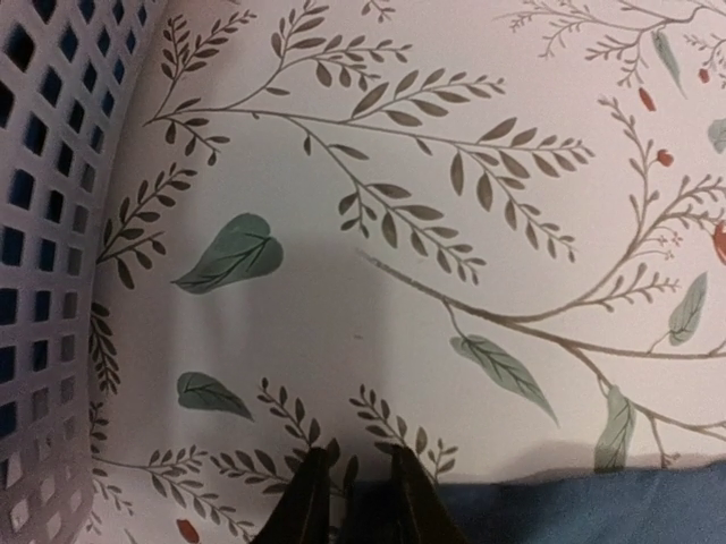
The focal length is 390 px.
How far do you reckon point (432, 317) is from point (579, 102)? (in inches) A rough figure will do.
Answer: Roughly 3 inches in a straight line.
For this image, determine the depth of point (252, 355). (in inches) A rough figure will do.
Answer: That's 4 inches.
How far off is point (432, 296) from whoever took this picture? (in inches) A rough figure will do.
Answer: About 4 inches.
